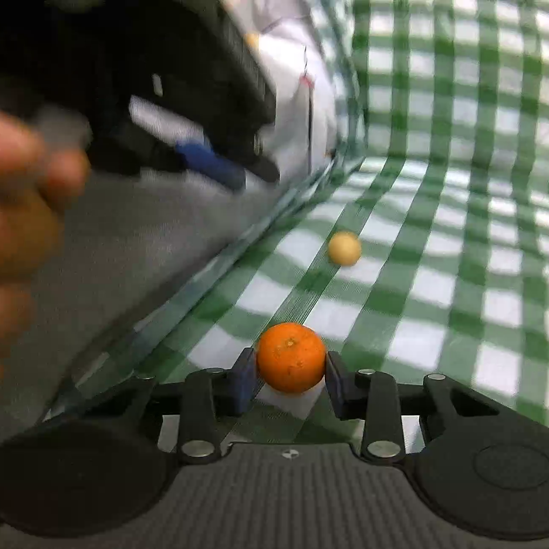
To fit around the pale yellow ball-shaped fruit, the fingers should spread 2.8cm.
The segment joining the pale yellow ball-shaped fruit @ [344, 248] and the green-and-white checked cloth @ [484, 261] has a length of 13.0cm.
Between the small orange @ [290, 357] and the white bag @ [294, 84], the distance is 29.0cm.
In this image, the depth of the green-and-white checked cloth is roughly 24.5cm.
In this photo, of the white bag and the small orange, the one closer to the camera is the small orange.
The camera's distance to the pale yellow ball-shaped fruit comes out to 25.3cm.
